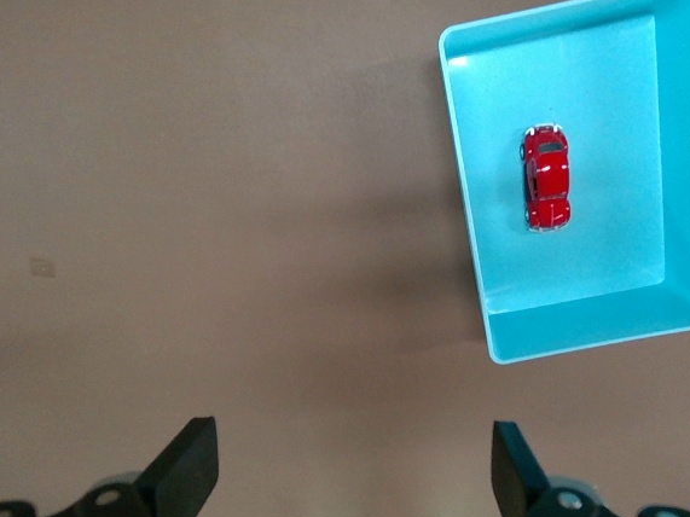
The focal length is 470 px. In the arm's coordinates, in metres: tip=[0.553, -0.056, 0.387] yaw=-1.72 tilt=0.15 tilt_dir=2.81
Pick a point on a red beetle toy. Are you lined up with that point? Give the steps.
Red beetle toy: pixel (544, 146)
Going straight down, the gripper lands at: (385, 228)
Gap right in the picture ≈ 0.164 m
Gap up in the picture ≈ 0.091 m
Picture right, in the arm's axes = (cos(yaw), sin(yaw)) = (cos(-1.72), sin(-1.72)) = (-0.149, -0.989)
Picture up, in the arm's axes = (-sin(yaw), cos(yaw)) = (0.989, -0.149)
Move = gap right × picture right + gap up × picture up = 0.164 × (-0.149, -0.989) + 0.091 × (0.989, -0.149) = (0.066, -0.176) m
Target = tip + move = (0.553, -0.056) + (0.066, -0.176) = (0.619, -0.232) m
Distance to move = √(0.066² + (-0.176)²) = 0.188 m
Lined up (within 0.02 m)? 0.188 ≥ 0.02, so no
